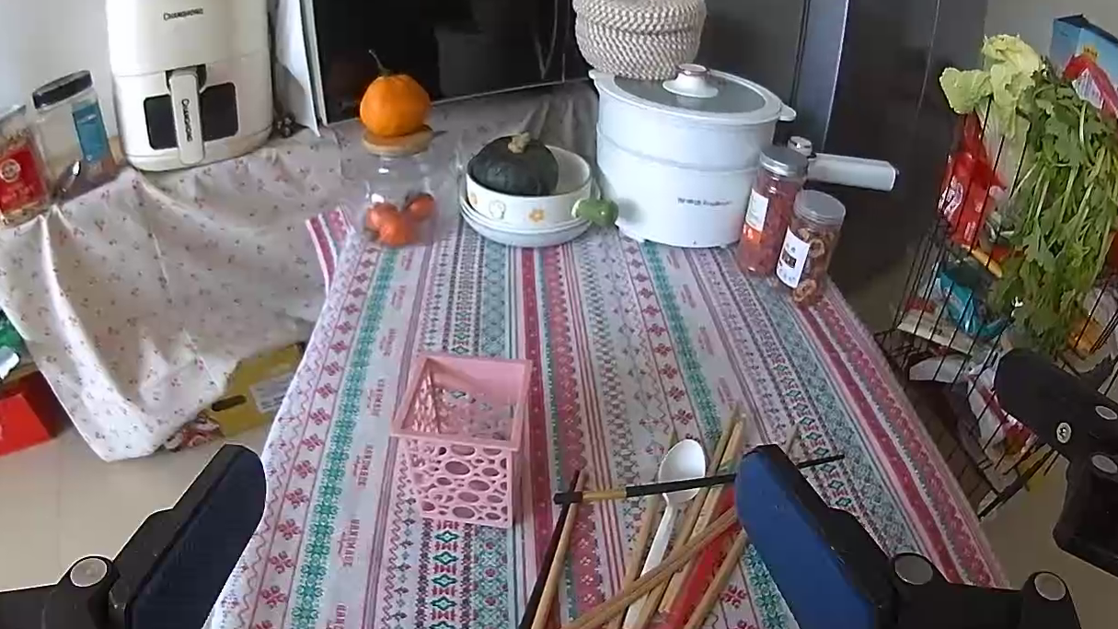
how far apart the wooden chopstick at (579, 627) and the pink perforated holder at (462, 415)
17.5 cm
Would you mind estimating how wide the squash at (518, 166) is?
10.4 cm
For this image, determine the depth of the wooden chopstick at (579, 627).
30.2 cm
